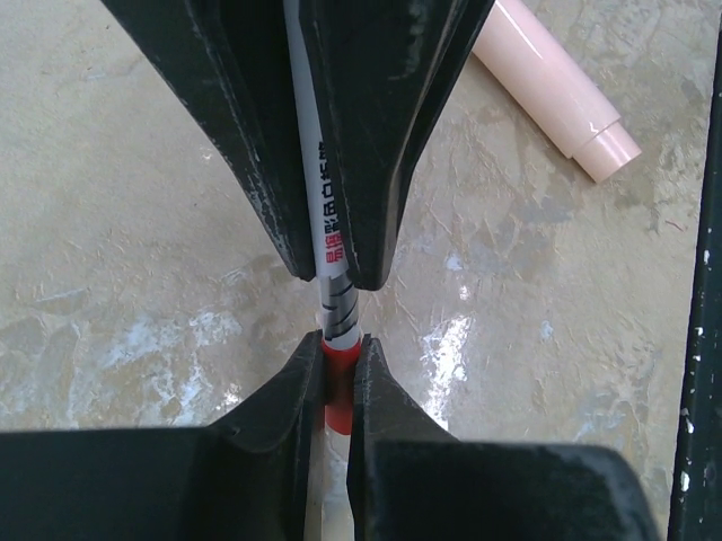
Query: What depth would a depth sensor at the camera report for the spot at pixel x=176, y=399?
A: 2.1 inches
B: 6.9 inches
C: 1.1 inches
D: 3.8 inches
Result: B
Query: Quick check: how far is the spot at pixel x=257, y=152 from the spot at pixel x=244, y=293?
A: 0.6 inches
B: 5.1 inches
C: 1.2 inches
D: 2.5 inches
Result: B
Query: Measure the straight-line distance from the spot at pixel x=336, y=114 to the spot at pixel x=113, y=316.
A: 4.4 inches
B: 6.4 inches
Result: B
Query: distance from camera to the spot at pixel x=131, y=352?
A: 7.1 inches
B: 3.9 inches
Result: A
